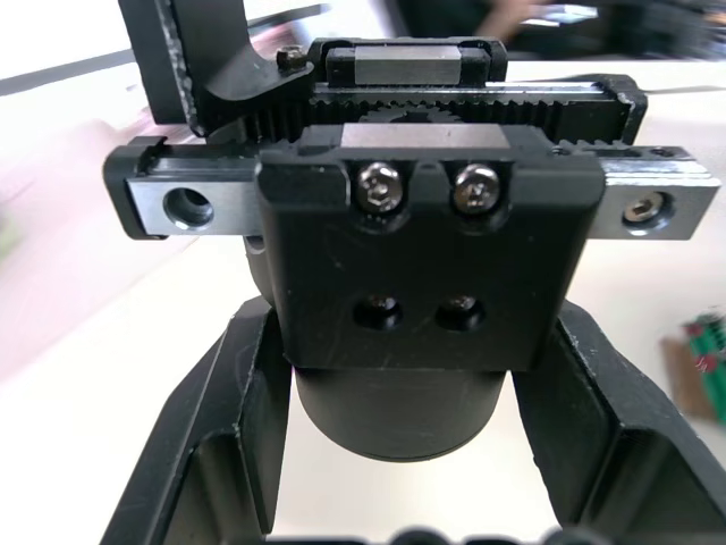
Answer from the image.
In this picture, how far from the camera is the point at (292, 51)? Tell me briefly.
Somewhere near 74mm.

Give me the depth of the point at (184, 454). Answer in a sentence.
The point at (184, 454) sits about 57mm away.

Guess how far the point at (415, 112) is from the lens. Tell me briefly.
Approximately 67mm.

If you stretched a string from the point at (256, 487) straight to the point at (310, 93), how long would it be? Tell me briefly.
Approximately 61mm.

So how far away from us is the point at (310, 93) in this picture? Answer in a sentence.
I'd say 71mm.

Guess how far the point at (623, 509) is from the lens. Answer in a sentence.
I'd estimate 62mm.

